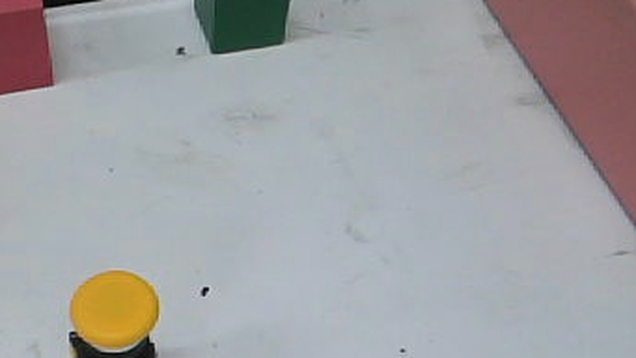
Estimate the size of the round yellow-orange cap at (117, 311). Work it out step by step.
Physical span: about 3.6 cm
Endpoints: (71, 311), (157, 311)
Apparent span = 157 - 71 = 86 px
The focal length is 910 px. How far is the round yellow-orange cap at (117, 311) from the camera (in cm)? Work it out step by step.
Depth = focal length * physical span / apparent span = 910 * 3.6 / 86 = 38.1 cm
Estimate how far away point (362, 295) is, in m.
0.483
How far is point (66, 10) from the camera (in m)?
0.599
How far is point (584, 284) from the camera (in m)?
0.492
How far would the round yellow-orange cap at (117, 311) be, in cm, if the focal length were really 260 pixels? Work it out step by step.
Depth = focal length * physical span / apparent span = 260 * 3.6 / 86 = 10.9 cm
